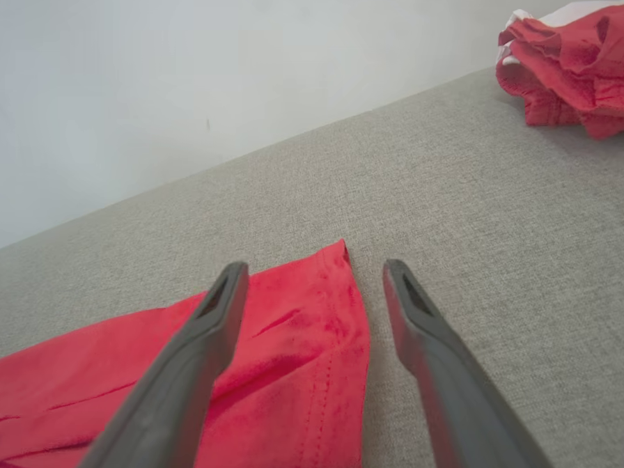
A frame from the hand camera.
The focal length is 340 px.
depth to pixel (74, 241): 34.7 centimeters
how much farther pixel (106, 278) is than pixel (447, 215): 6.8 centimeters
distance between pixel (269, 240) and pixel (152, 324): 8.7 centimeters
Distance (pixel (471, 74), pixel (74, 241)): 43.9 centimeters
